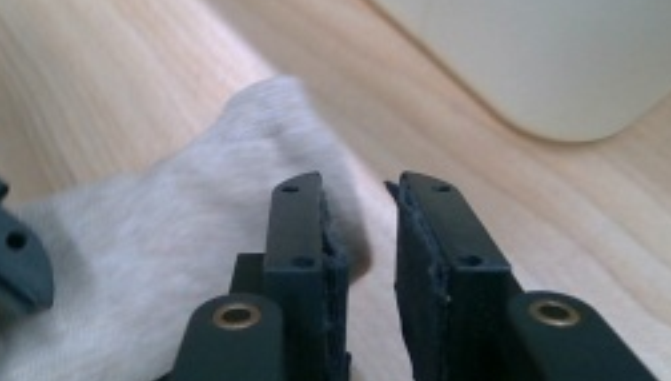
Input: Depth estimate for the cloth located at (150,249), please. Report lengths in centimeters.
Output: about 9.0 centimeters
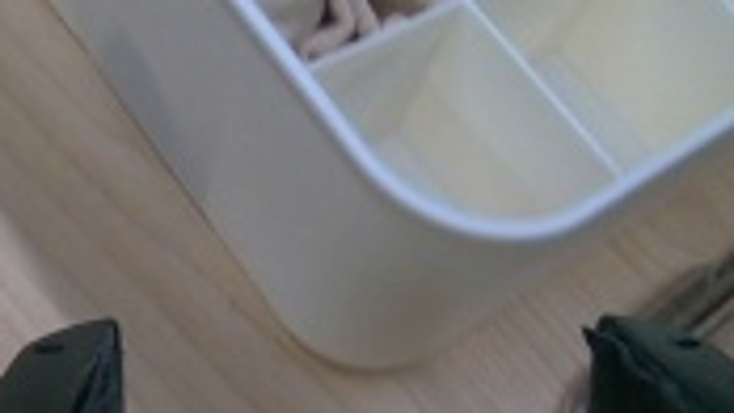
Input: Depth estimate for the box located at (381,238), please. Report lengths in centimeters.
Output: about 15.5 centimeters
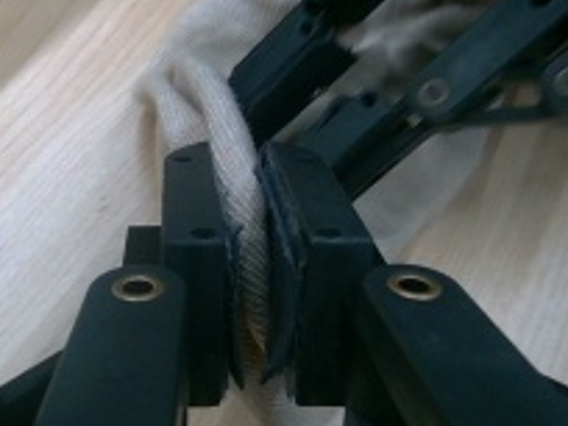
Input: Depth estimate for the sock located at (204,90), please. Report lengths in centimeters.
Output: about 13.2 centimeters
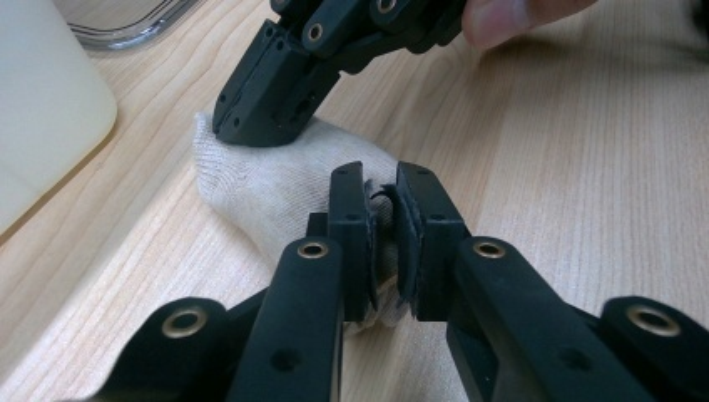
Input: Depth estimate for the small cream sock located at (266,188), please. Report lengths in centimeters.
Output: about 10.4 centimeters
